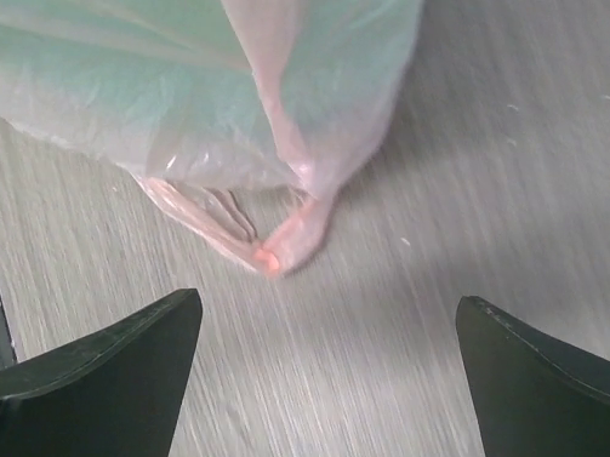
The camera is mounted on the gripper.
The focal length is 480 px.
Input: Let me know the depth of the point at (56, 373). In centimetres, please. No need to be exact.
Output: 9
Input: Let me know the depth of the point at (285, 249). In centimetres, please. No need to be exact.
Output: 32
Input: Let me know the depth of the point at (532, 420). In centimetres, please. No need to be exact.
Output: 9
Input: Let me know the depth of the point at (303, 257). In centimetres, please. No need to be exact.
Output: 31
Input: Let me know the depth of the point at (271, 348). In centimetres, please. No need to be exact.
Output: 32
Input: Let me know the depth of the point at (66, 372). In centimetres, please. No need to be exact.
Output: 9
